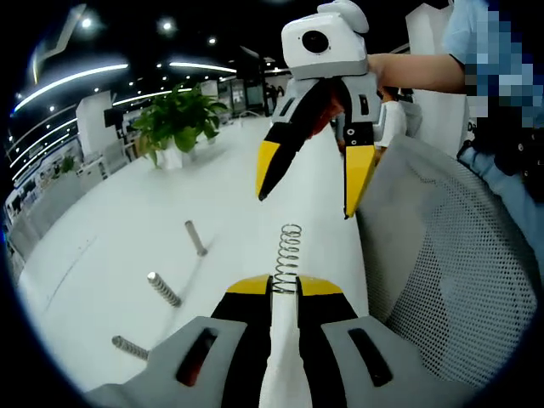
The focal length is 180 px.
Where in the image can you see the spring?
(290, 256)

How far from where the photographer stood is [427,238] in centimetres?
16.0

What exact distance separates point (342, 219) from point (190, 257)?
25.4 centimetres

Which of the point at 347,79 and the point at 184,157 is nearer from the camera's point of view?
the point at 347,79

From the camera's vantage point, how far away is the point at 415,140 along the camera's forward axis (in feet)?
0.68

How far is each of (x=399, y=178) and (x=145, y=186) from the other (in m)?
0.69

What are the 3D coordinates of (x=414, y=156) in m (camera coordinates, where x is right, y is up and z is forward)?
(0.200, 0.062, 0.205)

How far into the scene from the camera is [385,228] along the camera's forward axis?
0.23m

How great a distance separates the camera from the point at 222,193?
0.40m

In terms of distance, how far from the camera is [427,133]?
3.692 ft

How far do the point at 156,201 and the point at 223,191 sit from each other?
0.19 m

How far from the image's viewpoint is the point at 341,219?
295mm

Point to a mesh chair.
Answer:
(451, 280)

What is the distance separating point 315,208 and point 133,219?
1.395ft

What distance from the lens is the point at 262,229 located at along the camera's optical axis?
0.29 metres

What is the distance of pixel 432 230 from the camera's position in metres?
0.16

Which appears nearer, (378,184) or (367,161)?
(367,161)

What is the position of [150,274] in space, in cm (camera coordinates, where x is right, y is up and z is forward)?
(-13.7, -8.2, 14.4)

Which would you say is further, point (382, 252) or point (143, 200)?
point (143, 200)
